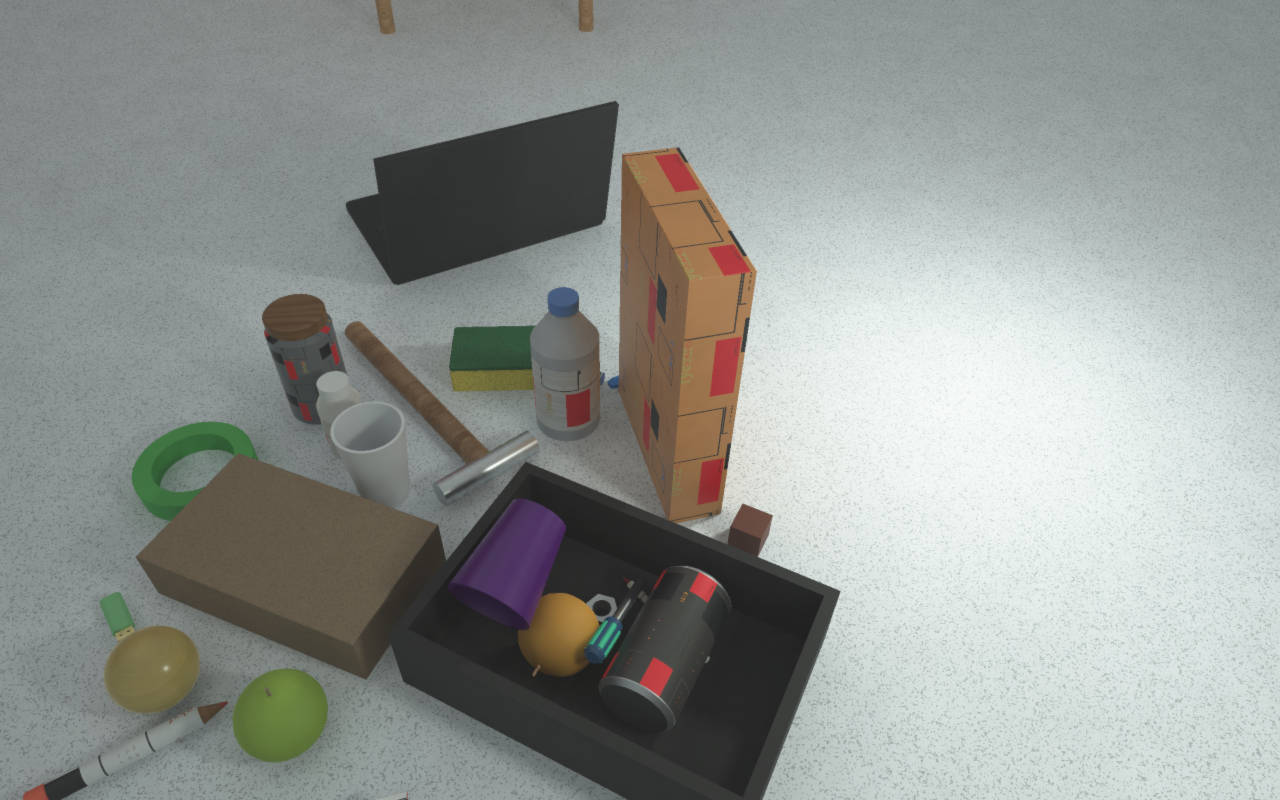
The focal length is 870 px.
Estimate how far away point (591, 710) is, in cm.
70.5
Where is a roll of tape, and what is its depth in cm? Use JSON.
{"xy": [176, 450], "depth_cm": 87.8}
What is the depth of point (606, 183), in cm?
115.4
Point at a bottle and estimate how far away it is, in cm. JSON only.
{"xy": [566, 369], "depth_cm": 84.8}
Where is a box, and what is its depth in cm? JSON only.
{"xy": [296, 562], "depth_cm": 73.4}
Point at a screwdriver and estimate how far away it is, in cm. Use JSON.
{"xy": [611, 627], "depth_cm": 69.7}
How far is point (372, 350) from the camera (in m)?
0.98
